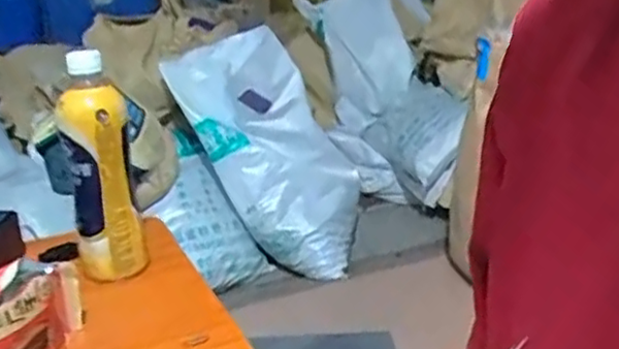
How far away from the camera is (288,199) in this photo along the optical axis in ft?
6.152

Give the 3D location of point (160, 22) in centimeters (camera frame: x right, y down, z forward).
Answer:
(-41.2, -42.0, 191.9)

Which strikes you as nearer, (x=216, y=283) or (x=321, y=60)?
(x=216, y=283)

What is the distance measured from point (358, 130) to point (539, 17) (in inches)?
83.44

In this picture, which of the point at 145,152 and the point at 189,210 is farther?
the point at 189,210

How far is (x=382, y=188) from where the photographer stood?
2382 mm

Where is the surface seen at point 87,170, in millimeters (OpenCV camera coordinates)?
(-205, -3, 642)

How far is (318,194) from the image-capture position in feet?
6.294

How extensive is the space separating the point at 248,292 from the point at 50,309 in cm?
133.0

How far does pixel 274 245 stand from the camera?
1.847 metres

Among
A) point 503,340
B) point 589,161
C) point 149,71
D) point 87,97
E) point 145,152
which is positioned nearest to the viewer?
point 589,161

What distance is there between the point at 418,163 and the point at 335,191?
0.337m

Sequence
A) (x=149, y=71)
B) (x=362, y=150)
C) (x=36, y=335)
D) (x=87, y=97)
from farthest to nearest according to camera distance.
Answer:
(x=362, y=150)
(x=149, y=71)
(x=87, y=97)
(x=36, y=335)

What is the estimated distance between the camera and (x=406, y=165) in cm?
215.4

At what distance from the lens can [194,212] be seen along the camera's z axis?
182.0cm

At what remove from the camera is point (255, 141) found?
180.1cm

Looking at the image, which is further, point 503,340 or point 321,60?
point 321,60

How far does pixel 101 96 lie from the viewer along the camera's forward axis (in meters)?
0.618

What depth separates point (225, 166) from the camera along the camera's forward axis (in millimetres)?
1740

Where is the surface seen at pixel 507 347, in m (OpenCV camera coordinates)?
(0.068, 0.060, 0.242)

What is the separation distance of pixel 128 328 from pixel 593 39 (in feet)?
1.589

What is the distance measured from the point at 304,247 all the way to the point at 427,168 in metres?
0.501

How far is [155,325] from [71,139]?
18.0cm
